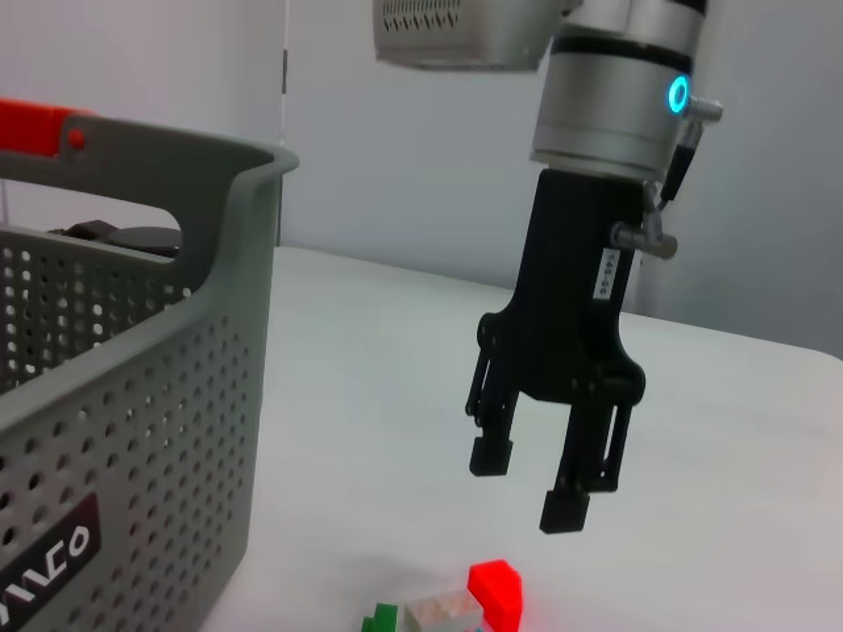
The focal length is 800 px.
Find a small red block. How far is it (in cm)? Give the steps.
Location: (493, 579)
Opposite edges: (474, 595), (522, 595)
Span in pixels = 522 - 474 = 48 px
True span ~ 2.2 cm
Depth = focal length * true span / span in pixels = 800 * 2.2 / 48 = 36.7 cm
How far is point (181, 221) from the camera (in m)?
0.38
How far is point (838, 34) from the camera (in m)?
0.73
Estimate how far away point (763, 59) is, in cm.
75.1
